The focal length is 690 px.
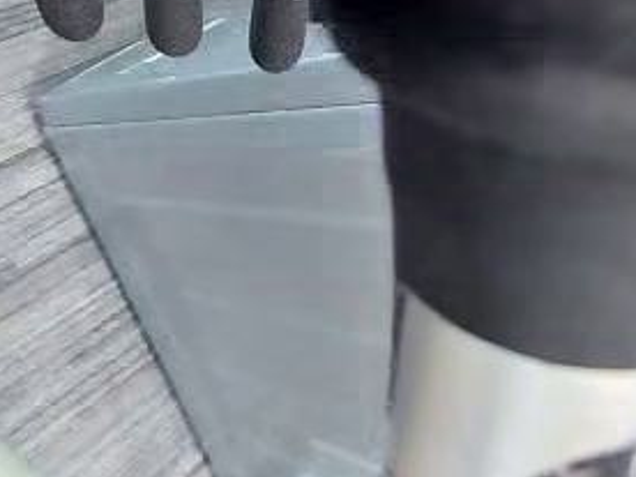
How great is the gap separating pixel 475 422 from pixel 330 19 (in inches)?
2.10

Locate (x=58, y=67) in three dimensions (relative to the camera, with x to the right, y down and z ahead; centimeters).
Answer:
(-25.4, -16.6, 65.4)

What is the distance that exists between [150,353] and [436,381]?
27.31 inches

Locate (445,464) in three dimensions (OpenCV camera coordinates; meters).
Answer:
(0.017, 0.030, 0.100)

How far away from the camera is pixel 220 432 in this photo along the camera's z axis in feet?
2.475

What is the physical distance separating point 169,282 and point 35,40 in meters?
0.266

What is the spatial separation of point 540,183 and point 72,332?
2.235 feet

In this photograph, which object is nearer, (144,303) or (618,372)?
(618,372)

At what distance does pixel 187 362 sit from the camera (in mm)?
709

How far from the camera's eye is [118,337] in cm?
72.0

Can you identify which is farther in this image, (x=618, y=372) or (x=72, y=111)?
(x=72, y=111)

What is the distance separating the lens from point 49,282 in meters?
0.667

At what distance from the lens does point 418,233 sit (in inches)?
3.03

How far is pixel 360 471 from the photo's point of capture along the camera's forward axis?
606mm

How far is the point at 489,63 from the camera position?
5.8 cm

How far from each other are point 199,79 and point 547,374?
36.7cm

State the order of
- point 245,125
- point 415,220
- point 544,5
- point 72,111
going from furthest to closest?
1. point 72,111
2. point 245,125
3. point 415,220
4. point 544,5

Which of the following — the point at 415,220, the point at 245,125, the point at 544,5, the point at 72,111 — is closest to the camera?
the point at 544,5

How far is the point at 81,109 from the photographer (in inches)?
22.67

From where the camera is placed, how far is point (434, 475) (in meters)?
0.103

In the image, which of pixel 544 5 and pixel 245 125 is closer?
pixel 544 5

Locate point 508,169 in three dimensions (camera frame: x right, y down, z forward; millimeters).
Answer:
(17, -6, 64)

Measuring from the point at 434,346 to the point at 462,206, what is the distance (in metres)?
0.024
